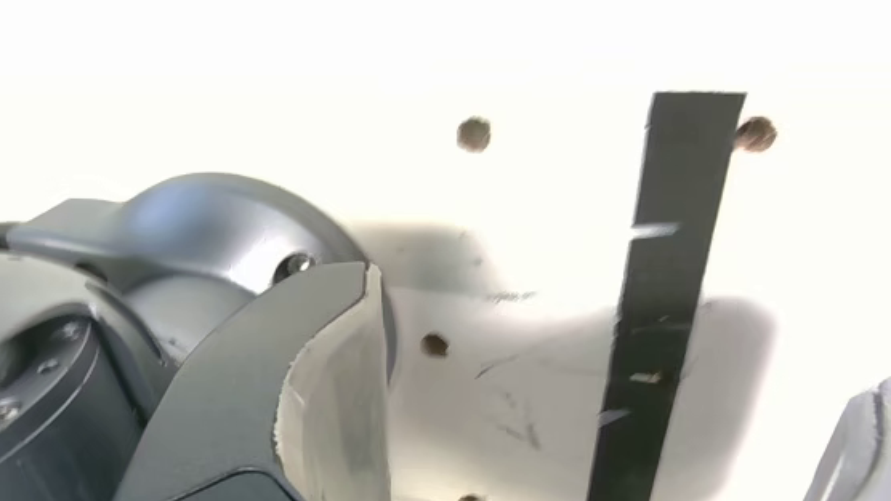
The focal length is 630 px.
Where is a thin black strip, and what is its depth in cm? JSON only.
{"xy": [689, 140], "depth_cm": 14.9}
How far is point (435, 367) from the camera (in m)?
0.205
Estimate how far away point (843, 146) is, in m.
0.141
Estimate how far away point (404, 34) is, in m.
0.152
